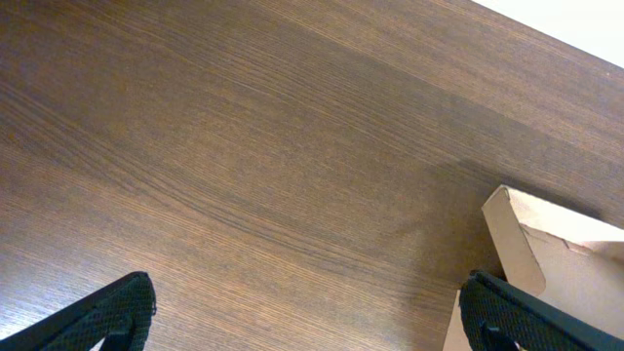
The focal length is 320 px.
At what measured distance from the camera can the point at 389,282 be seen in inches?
14.69

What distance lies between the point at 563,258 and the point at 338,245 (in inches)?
10.94

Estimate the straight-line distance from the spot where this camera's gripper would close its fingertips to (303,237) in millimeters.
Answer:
278

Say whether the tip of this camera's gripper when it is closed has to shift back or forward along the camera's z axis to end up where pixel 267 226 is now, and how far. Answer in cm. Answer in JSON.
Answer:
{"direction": "forward", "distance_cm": 27.2}

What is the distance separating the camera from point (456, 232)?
1.288 feet

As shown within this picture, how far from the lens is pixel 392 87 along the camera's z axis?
1.360ft

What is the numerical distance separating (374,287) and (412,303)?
50 millimetres

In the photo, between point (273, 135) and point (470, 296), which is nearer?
point (470, 296)

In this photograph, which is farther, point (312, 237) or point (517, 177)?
point (517, 177)

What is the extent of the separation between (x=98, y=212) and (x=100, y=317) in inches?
13.24

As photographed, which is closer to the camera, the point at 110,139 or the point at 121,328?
the point at 121,328

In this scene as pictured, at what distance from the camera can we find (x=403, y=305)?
1.215 feet

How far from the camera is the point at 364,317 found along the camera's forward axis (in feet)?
1.191

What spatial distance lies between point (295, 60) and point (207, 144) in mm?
154

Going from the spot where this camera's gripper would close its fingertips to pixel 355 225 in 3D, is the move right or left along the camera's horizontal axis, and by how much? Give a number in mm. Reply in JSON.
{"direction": "right", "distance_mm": 51}

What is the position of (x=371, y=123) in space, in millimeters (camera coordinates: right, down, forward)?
(74, -67, 403)

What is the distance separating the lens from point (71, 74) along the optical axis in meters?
0.370

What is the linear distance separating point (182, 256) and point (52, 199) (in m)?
0.157

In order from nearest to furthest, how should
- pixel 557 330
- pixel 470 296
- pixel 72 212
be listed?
pixel 557 330 → pixel 470 296 → pixel 72 212

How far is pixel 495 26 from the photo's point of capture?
1.469ft

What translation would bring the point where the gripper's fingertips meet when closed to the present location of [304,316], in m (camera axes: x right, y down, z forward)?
(-0.009, 0.124, 0.261)

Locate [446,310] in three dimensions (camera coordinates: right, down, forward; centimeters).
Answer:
(15.8, 16.0, 37.5)

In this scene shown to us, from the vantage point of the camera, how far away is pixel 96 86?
37.1cm

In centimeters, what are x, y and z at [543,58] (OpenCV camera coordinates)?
(33.0, -17.0, 44.9)

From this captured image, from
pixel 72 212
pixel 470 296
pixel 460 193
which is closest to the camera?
pixel 470 296

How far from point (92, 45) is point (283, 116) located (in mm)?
246

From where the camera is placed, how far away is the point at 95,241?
1.127ft
